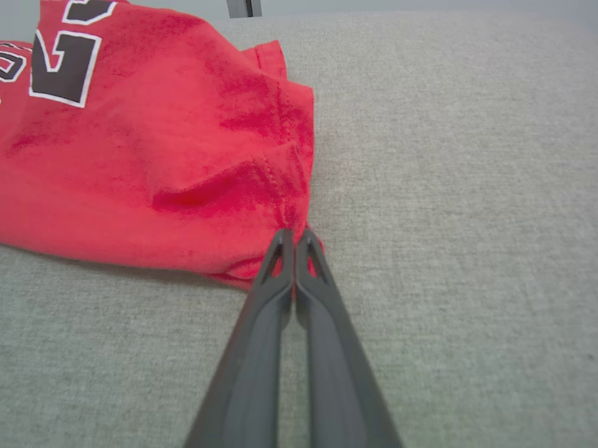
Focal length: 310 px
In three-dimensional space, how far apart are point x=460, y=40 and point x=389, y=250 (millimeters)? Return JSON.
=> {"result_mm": 227}
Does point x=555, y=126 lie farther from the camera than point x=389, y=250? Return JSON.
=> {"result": true}
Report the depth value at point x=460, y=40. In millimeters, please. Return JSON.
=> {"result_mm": 249}
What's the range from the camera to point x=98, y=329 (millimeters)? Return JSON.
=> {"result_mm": 114}
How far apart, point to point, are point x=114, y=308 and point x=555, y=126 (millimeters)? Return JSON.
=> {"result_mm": 246}
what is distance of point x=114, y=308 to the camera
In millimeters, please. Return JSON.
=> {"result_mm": 118}
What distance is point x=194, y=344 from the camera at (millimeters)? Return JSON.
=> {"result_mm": 109}
